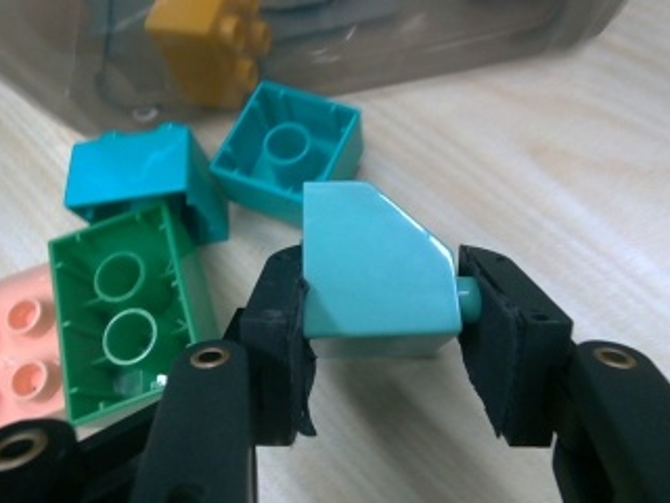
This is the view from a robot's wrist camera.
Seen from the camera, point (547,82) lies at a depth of 149 millimetres.
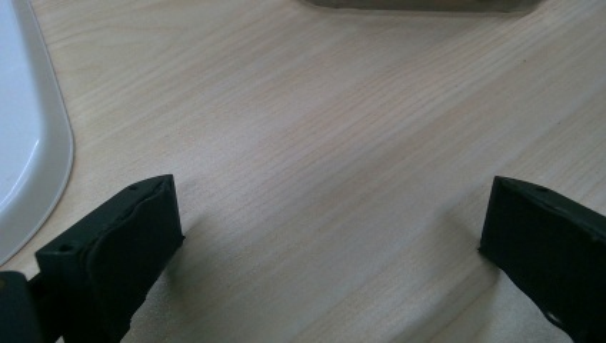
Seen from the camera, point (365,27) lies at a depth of 141 millimetres.
